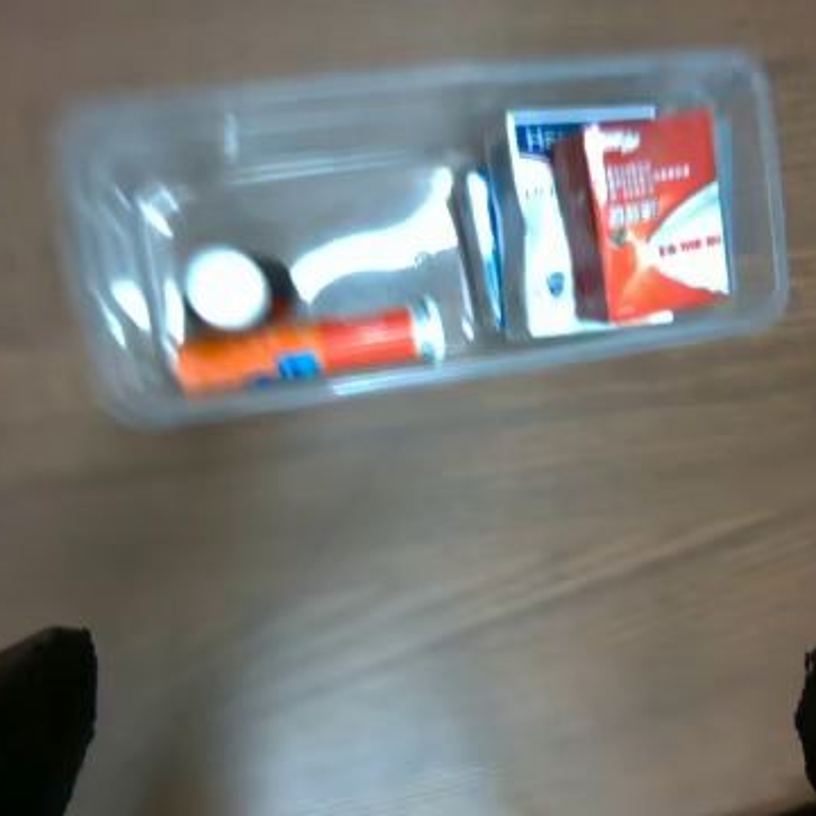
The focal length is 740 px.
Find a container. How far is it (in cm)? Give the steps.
Position in the image: (323, 173)
Edge pixels: (405, 70), (444, 381)
Apparent size = sqrt((444 - 405)^2 + (381 - 70)^2) = 313 px
Actual size: about 17.2 cm
Distance = focal length * actual size / apparent size = 740 * 17.2 / 313 = 40.7 cm
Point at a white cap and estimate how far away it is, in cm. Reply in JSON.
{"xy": [227, 286], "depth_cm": 33.1}
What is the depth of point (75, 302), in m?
0.381
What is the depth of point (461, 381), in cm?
42.6
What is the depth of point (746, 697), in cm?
47.9
